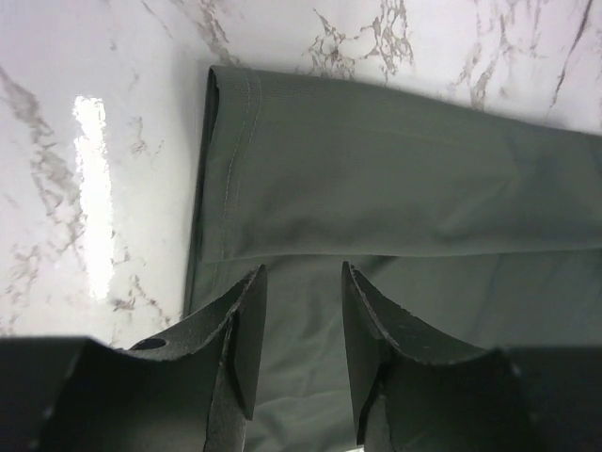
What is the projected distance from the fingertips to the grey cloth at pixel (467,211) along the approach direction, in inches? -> Roughly 4.4 inches ahead of the tips.
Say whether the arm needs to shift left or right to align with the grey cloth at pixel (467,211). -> Right!
